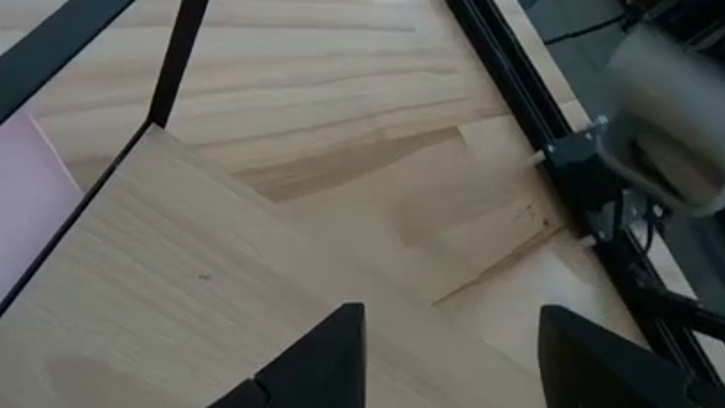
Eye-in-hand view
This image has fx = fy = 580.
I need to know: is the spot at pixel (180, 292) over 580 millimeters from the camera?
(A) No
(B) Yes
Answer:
(A) No
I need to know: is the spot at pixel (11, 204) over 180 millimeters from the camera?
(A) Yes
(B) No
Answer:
(A) Yes
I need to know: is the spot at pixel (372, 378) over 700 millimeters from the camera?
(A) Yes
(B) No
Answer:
(B) No
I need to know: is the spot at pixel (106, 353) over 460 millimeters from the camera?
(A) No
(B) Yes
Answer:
(A) No
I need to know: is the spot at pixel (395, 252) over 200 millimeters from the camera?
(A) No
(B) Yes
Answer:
(B) Yes
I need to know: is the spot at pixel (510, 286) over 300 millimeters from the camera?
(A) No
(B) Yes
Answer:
(B) Yes
